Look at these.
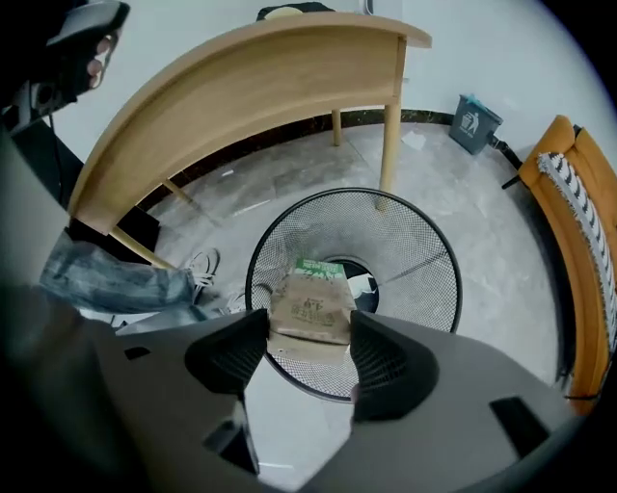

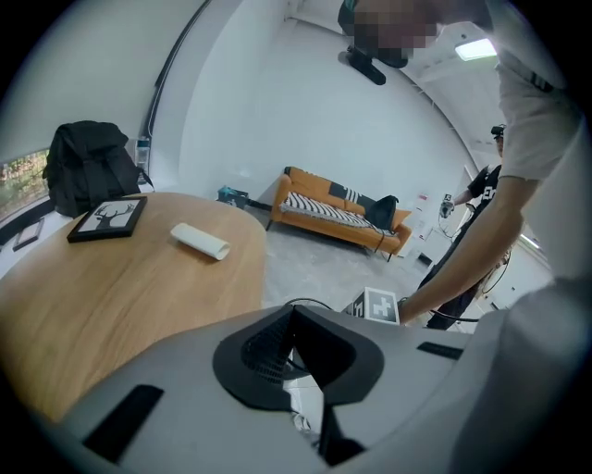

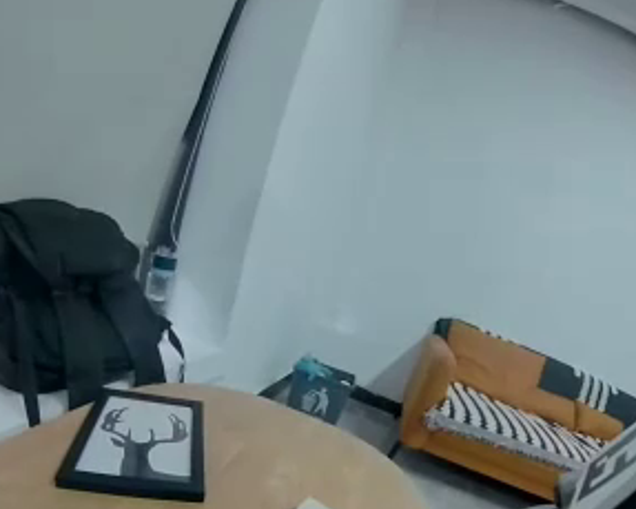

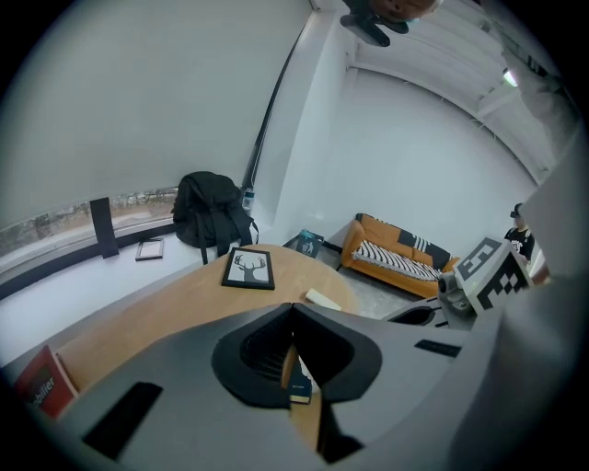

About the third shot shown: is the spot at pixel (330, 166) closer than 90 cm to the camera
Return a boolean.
false
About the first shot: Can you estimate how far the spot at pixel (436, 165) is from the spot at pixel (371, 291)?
67.0 cm
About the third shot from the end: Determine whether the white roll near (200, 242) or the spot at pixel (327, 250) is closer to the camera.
the white roll near (200, 242)
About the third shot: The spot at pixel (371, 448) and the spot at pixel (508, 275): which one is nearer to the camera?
the spot at pixel (371, 448)
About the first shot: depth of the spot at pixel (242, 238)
51.1 cm
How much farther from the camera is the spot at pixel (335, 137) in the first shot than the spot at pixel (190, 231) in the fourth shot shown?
11.8 cm
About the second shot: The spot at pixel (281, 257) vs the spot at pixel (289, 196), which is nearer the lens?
the spot at pixel (281, 257)
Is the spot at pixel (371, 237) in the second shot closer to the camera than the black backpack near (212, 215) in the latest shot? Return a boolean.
false
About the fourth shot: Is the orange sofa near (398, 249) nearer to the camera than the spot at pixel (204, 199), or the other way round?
the spot at pixel (204, 199)
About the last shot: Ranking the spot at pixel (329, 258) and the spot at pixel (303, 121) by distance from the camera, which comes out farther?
the spot at pixel (329, 258)
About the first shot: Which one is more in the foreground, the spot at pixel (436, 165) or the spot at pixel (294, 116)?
the spot at pixel (294, 116)
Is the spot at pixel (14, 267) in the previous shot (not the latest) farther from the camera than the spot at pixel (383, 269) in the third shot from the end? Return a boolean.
false
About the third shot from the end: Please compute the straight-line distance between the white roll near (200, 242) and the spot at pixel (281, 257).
87.0 cm
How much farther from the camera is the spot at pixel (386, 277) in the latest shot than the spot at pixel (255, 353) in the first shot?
109.7 cm
